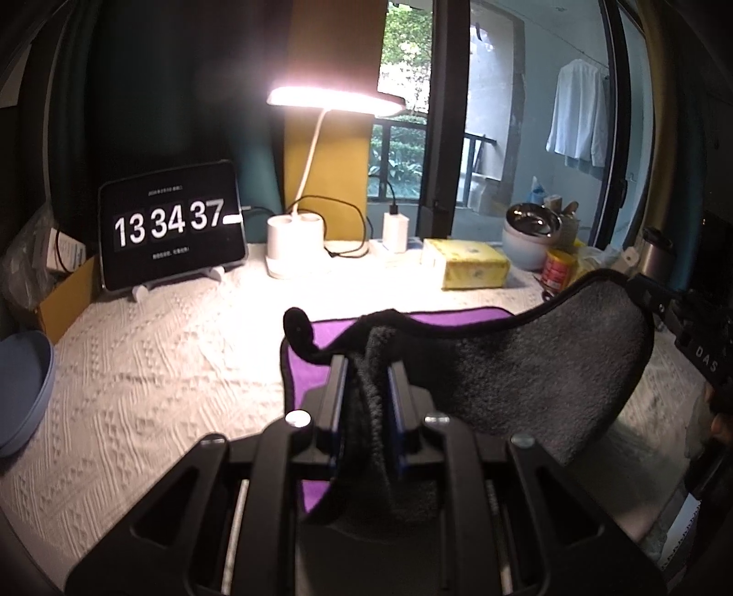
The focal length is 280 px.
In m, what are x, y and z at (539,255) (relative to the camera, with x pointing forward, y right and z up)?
(0.445, 0.326, 0.075)

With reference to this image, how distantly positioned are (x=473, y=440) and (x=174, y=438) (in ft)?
0.706

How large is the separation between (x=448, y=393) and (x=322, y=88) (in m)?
0.287

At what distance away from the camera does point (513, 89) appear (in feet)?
5.188

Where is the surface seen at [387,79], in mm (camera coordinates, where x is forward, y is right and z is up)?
(1596, 175, 1579)

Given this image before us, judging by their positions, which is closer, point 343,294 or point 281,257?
point 343,294

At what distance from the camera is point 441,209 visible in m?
0.459

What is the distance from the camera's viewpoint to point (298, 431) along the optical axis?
73 millimetres

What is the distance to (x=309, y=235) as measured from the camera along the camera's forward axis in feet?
1.405

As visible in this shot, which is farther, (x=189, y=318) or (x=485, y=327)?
(x=189, y=318)

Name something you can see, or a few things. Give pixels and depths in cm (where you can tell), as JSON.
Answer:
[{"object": "towel", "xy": [541, 367], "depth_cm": 15.7}, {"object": "blue plate", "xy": [23, 394]}, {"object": "yellow tissue pack", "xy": [472, 268], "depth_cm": 39.2}, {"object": "clock tablet", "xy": [170, 229], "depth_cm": 34.6}, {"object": "lit desk lamp", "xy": [293, 248], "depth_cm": 42.5}, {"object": "white knitted cloth", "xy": [161, 367], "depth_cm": 22.2}]

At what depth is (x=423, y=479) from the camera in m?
0.066

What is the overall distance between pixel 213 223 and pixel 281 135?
0.584 ft

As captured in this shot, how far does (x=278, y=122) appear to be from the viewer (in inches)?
14.60

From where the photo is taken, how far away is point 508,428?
128 mm

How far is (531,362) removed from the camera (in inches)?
6.24

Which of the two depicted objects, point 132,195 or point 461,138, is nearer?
point 132,195

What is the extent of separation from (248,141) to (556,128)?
200.9cm
